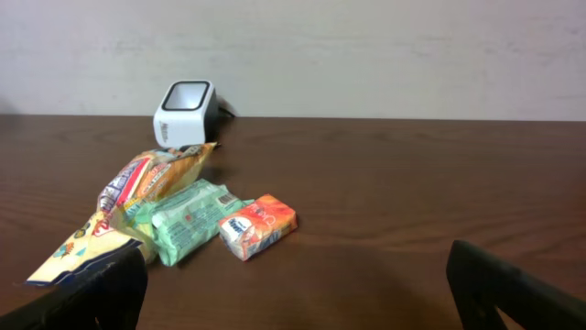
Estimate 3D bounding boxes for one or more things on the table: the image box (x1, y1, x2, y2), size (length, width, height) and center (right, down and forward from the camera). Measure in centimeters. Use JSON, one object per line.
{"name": "colorful snack bag", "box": [218, 194, 298, 260], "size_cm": [7.2, 4.8, 3.1], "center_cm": [-3.6, 7.0, 31.4]}

